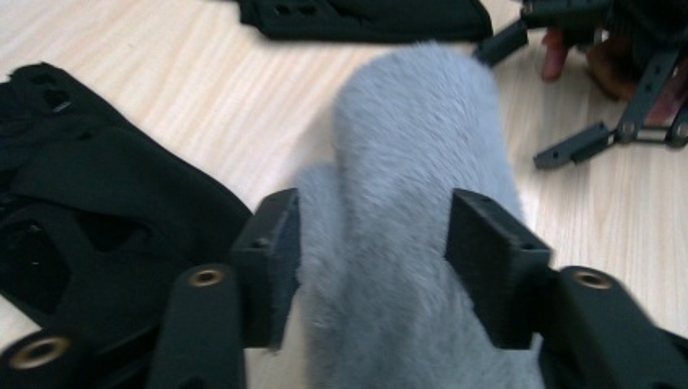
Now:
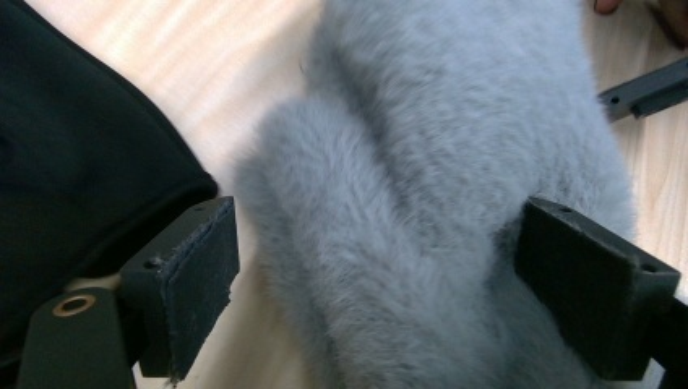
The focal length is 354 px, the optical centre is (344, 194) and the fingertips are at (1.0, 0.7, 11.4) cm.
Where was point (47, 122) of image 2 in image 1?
[169, 212]
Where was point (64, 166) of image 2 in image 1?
[183, 240]
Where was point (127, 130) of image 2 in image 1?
[218, 211]
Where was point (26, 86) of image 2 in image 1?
[154, 189]
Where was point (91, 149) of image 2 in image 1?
[198, 229]
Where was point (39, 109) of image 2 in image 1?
[163, 203]
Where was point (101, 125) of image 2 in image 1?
[202, 210]
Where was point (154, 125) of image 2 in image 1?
[232, 204]
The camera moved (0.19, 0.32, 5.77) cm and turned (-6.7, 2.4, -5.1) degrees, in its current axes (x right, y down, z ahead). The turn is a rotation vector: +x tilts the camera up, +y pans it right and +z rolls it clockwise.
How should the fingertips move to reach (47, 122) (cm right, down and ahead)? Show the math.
In image 1: (169, 212)
Lens distortion: small
Without the rotation = (169, 212) rotated by (6.7, -2.4, 5.1) degrees = (150, 154)
Parallax in x = 150 - 47 = 103 px
Pixels from centre = 150 - 344 = -194 px
Depth = (focal length * move right - pixels from centre * move ahead) / parallax = (354 * 0.19 - (-194) * 5.77) / 103 = (67.26 - (-1119.38)) / 103 = 1186.64 / 103 = 11.5 cm
Right of the camera = (x - centre x) * depth / focal length = (47 - 344) * 11.5 / 354 = -9.6 cm
Down from the camera = (y - centre y) * depth / focal length = (122 - 194) * 11.5 / 354 = -2.3 cm
From the fingertips = (right, down, depth) - fingertips = (-9.6, -2.3, 11.5) - (1.0, 0.7, 11.4) = (-10.6, -3.0, 0.1) cm
Between the fingers? no
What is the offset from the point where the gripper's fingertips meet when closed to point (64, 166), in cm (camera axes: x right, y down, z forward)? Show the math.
In image 1: (183, 240)
Lens distortion: small
Without the rotation = (183, 240) rotated by (6.7, -2.4, 5.1) degrees = (164, 184)
Parallax in x = 164 - 64 = 100 px
Pixels from centre = 164 - 344 = -180 px
Depth = (focal length * move right - pixels from centre * move ahead) / parallax = (354 * 0.19 - (-180) * 5.77) / 100 = (67.26 - (-1038.6)) / 100 = 1105.86 / 100 = 11.1 cm
Right of the camera = (x - centre x) * depth / focal length = (64 - 344) * 11.1 / 354 = -8.8 cm
Down from the camera = (y - centre y) * depth / focal length = (166 - 194) * 11.1 / 354 = -0.9 cm
From the fingertips = (right, down, depth) - fingertips = (-8.8, -0.9, 11.1) - (1.0, 0.7, 11.4) = (-9.8, -1.6, -0.3) cm
Between the fingers? no
